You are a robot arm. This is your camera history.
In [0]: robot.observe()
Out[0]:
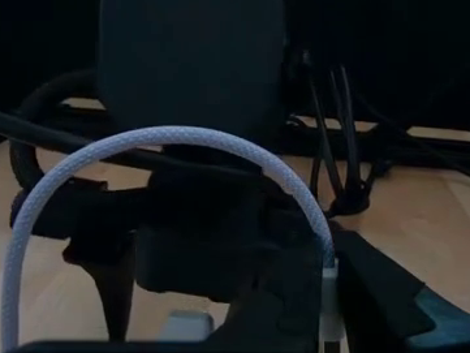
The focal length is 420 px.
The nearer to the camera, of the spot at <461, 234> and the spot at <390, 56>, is the spot at <461, 234>.
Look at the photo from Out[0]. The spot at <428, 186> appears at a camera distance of 0.527m.
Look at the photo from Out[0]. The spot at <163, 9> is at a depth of 0.143m.
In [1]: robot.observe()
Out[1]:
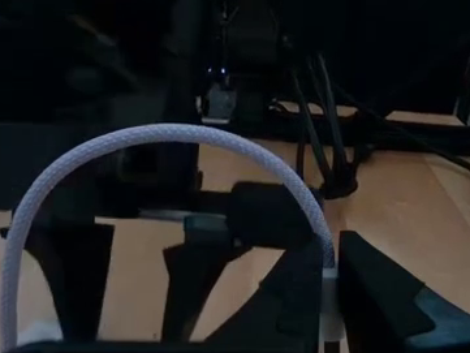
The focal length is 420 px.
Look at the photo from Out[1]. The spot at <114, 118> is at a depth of 0.170m.
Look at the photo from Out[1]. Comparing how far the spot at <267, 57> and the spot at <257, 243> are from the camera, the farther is the spot at <267, 57>.
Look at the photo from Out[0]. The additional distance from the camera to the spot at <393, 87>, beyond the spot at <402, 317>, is 0.815m.
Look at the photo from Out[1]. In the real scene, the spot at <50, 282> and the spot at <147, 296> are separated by 0.108m, point to point.
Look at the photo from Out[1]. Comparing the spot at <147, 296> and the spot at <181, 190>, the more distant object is the spot at <147, 296>.
